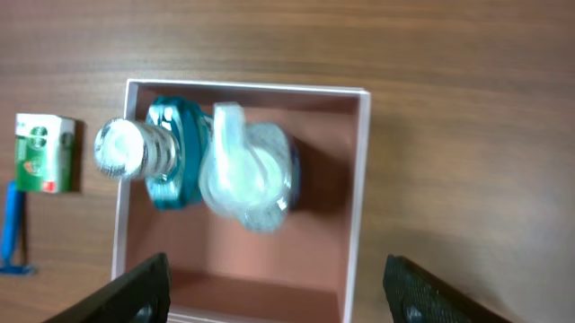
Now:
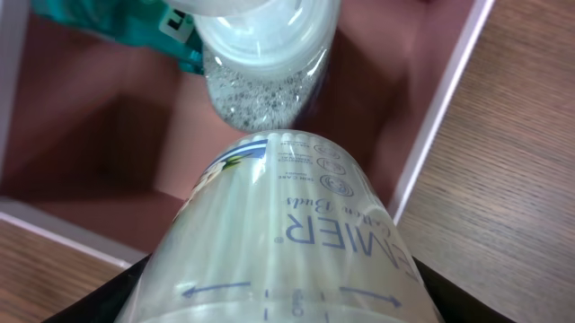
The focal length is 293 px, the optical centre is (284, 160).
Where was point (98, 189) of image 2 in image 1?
[172, 282]
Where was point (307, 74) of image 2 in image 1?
[282, 196]
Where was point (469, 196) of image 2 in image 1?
[420, 222]
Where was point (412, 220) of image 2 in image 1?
[387, 249]
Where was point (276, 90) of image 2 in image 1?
[268, 206]
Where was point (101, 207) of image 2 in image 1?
[179, 293]
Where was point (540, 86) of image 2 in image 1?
[438, 141]
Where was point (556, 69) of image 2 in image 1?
[443, 128]
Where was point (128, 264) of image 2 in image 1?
[209, 322]
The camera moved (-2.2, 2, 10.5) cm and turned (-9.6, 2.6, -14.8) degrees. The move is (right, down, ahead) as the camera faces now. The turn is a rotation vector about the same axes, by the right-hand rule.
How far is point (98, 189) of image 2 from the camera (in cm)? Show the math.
Same point in image 1: (172, 282)
Lens distortion: small
Without the rotation = (172, 282) rotated by (9.6, -2.6, 14.8) degrees = (141, 197)
Disparity in x = 141 - 98 = 43 px
Pixels from centre = 141 - 284 = -143 px
Depth = (focal length × move right - pixels from centre × move ahead) / disparity = (293 × (-2.2) - (-143) × 10.5) / 43 = (-644.6 - (-1501.5)) / 43 = 856.9 / 43 = 19.9 cm
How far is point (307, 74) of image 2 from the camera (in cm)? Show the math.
Same point in image 1: (282, 196)
Lens distortion: small
Without the rotation = (282, 196) rotated by (9.6, -2.6, 14.8) degrees = (266, 144)
Disparity in y = 144 - 74 = 70 px
Pixels from centre = 144 - 160 = -16 px
Depth = (focal length × move down - pixels from centre × move ahead) / disparity = (293 × 2 - (-16) × 10.5) / 70 = (586 - (-168)) / 70 = 754 / 70 = 10.8 cm
